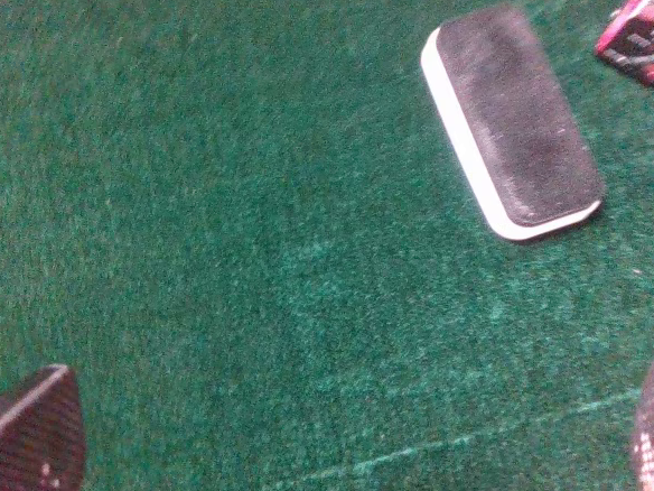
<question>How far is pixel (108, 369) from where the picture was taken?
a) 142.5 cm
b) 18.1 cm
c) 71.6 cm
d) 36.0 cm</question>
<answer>d</answer>
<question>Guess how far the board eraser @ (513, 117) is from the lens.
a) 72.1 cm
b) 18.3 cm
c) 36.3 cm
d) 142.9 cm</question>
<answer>c</answer>
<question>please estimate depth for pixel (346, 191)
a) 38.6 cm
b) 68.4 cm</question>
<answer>a</answer>
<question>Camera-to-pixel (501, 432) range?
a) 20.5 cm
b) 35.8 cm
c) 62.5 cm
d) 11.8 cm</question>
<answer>b</answer>
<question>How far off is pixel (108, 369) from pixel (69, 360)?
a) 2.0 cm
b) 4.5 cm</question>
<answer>a</answer>
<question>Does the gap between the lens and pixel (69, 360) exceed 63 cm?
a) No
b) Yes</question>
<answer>a</answer>
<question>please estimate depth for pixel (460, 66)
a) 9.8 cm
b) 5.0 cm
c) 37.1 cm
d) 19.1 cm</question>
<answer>c</answer>
